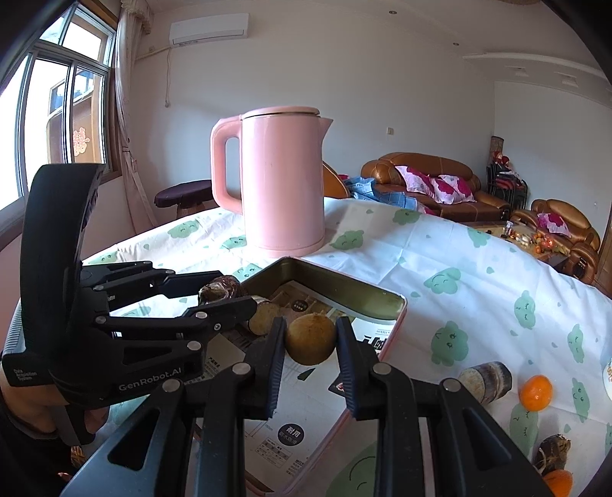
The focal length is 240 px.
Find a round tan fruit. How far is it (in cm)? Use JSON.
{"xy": [311, 335], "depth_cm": 10.4}
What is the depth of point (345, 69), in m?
1.94
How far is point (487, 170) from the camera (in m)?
2.90
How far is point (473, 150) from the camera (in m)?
2.85
